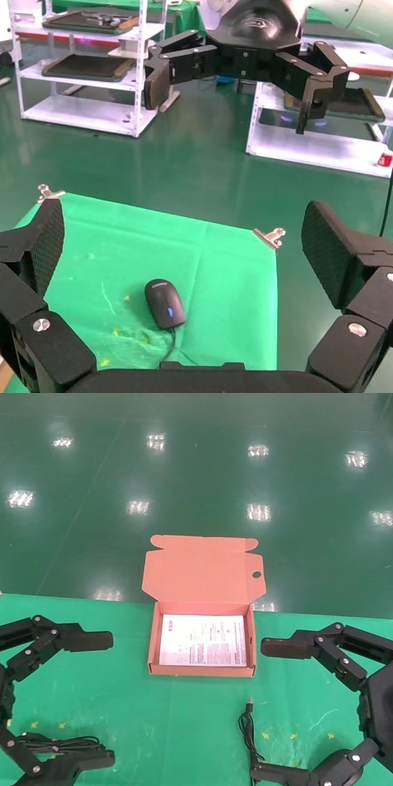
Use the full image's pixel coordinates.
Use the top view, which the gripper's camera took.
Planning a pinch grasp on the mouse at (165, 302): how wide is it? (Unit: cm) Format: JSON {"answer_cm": 5.7}
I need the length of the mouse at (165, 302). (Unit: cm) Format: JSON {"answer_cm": 9.3}
